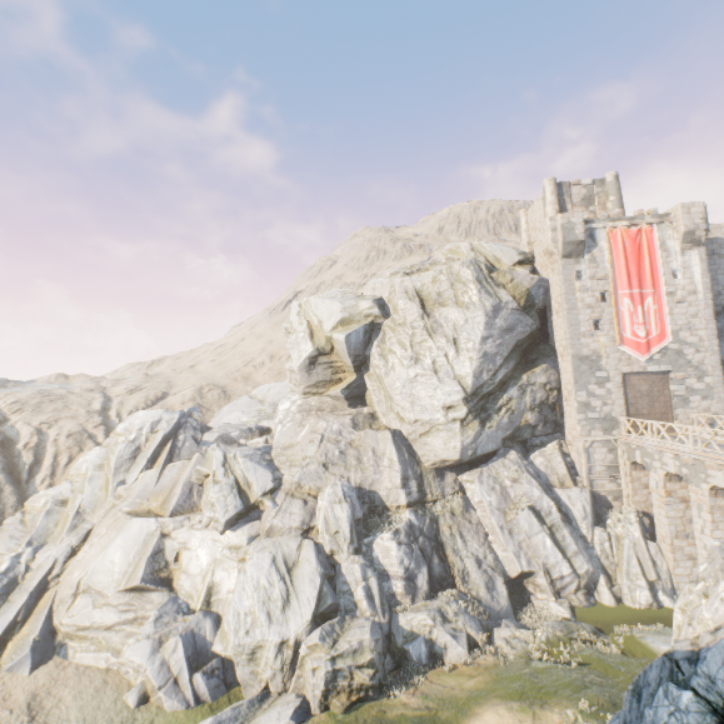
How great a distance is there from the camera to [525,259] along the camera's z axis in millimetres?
31181

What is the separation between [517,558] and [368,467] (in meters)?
9.87

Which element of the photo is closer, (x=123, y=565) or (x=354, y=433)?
(x=123, y=565)

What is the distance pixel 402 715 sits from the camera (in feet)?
50.7

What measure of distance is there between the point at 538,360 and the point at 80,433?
39.7 metres

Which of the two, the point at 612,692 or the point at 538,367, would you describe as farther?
the point at 538,367

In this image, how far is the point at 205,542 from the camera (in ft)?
75.7

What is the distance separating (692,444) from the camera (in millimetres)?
20090

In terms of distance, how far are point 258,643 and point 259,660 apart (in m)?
0.73

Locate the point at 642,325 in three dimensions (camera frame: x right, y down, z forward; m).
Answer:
(17.95, -2.35, 26.42)

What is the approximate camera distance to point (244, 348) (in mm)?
67679

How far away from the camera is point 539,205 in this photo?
3513 cm

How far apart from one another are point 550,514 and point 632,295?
14946 millimetres

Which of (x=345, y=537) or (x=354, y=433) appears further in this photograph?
(x=354, y=433)

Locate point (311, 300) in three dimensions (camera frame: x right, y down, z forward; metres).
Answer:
(-4.38, -5.28, 34.14)

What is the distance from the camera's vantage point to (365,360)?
102 ft

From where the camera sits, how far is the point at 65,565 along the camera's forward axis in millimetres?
22710

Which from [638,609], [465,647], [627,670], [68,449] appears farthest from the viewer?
[68,449]

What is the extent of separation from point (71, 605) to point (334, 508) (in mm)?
14485

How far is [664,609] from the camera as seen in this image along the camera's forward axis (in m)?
21.5

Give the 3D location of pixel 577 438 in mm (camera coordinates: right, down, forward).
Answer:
(13724, 4875, 26308)

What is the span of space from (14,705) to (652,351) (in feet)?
124

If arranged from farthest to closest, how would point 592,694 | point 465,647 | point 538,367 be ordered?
point 538,367, point 465,647, point 592,694
